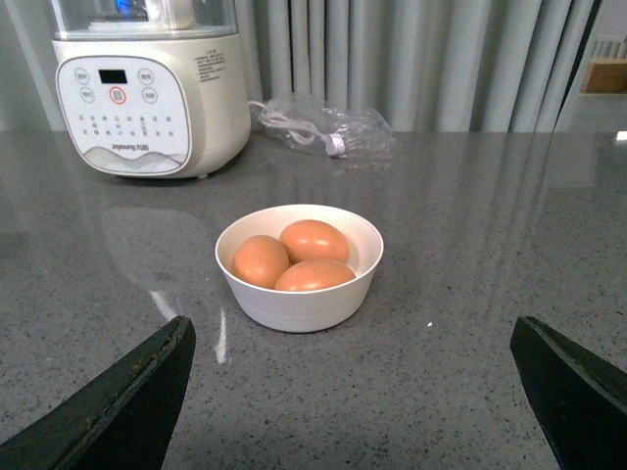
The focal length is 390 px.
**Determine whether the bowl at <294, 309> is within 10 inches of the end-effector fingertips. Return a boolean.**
True

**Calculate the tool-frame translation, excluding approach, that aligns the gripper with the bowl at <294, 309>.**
Left: 0.8 inches, down: 3.4 inches

